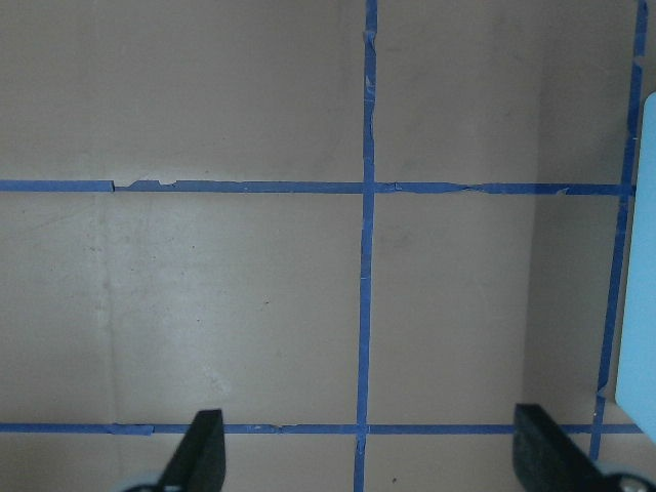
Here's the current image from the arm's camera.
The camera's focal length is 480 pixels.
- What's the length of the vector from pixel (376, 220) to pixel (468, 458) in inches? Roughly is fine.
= 10
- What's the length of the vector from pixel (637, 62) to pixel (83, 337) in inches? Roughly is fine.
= 22
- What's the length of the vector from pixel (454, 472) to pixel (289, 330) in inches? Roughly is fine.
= 9
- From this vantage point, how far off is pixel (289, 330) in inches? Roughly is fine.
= 18
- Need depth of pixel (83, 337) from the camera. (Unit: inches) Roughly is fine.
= 18
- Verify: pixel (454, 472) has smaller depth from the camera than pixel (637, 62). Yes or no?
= no
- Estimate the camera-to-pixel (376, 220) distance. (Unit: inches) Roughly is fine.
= 17
